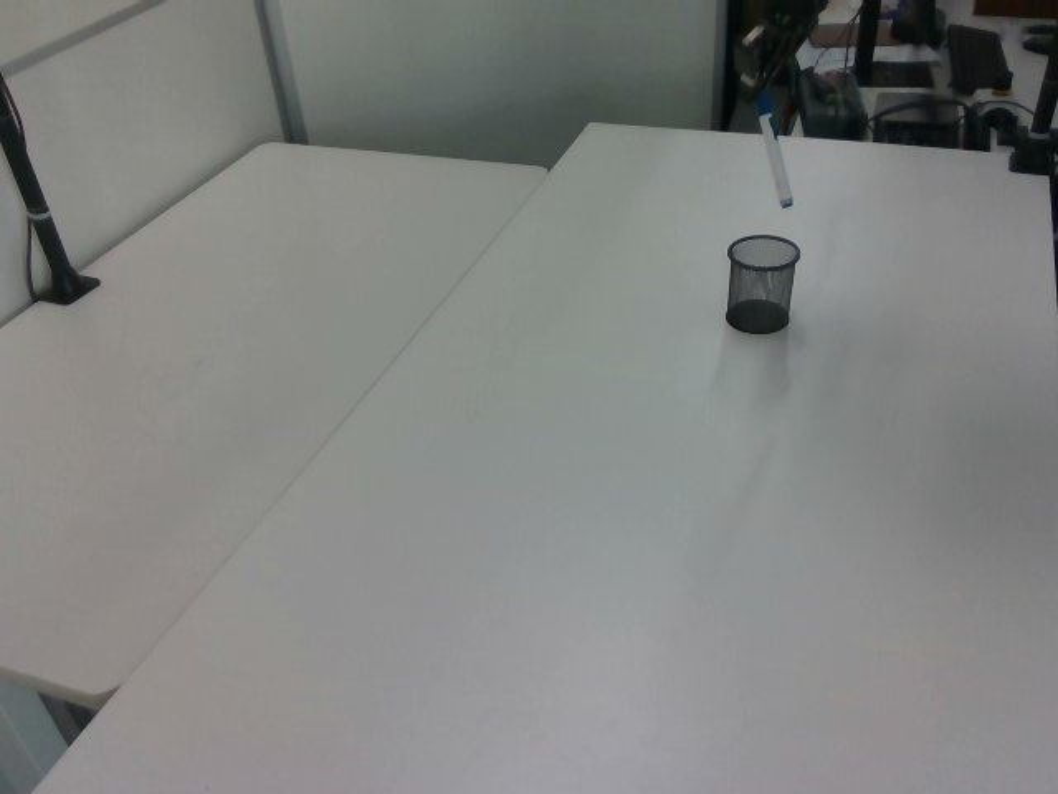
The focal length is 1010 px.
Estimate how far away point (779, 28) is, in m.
1.107
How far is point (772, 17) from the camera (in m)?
1.088
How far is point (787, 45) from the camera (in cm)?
114.3
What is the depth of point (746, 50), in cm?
110.1
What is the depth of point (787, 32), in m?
1.108
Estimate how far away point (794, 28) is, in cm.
112.6
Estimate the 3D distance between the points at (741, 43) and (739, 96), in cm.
9.5
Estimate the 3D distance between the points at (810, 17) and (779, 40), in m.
0.044
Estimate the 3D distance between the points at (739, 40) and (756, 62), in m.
0.034
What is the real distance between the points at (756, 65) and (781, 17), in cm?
5.7
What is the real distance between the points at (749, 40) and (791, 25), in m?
0.060
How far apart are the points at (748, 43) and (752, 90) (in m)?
0.087
